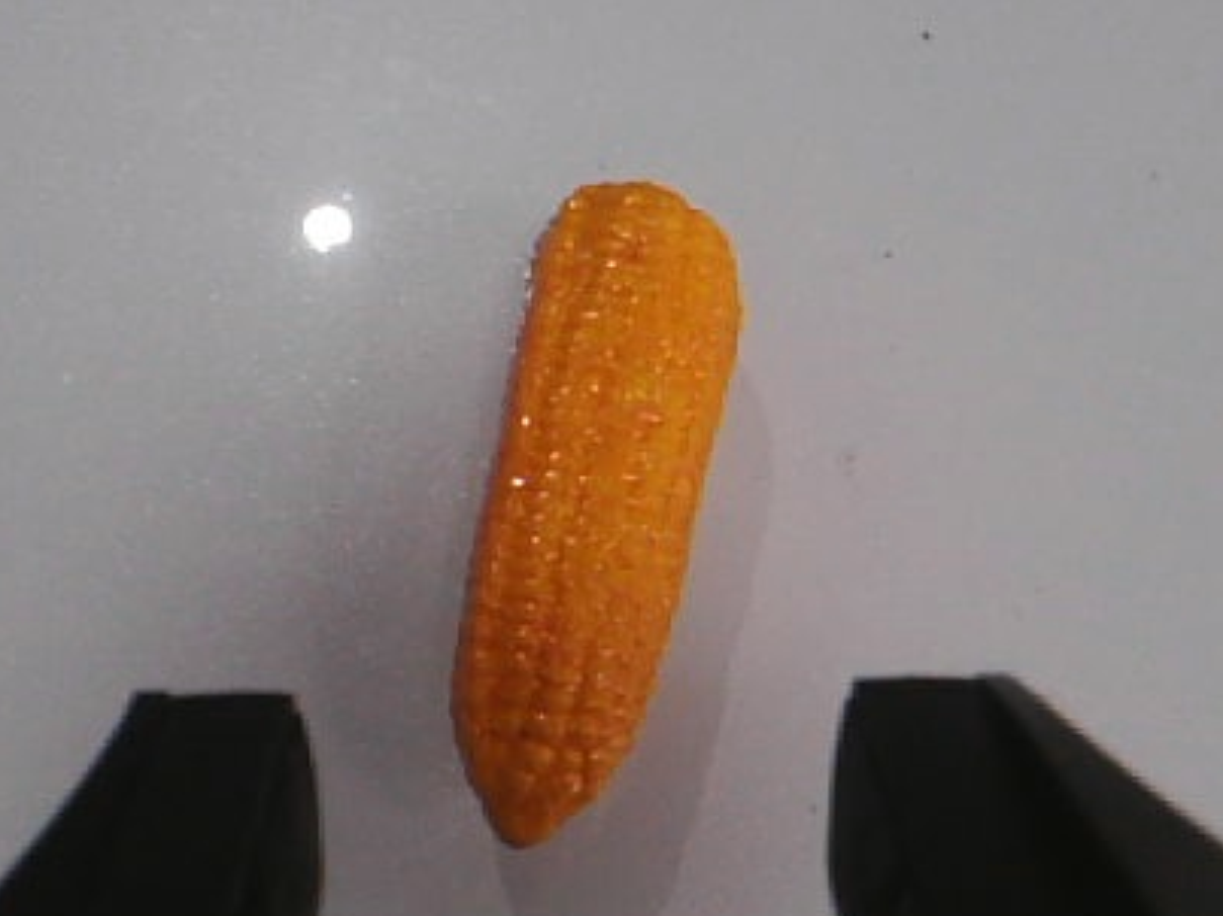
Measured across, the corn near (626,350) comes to 4 centimetres.
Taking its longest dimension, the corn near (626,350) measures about 13 centimetres.
